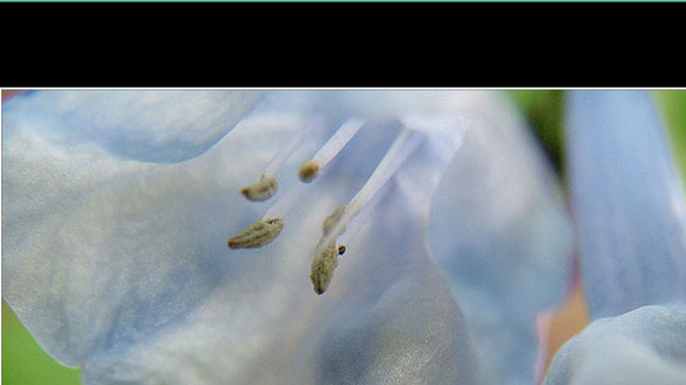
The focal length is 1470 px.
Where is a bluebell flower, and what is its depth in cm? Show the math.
Position in the image: (290, 281)
Edge pixels: (1, 227), (534, 330)
Size in pixels = √((534 - 1)² + (330 - 227)²) = 543 px
Actual size ≈ 2.2 cm
Depth = focal length · actual size / size in pixels = 1470 · 2.2 / 543 = 6.0 cm
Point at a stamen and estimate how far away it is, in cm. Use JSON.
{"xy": [354, 208], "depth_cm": 5.9}
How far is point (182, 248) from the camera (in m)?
0.061
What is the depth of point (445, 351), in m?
0.059
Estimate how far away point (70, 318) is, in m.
0.060
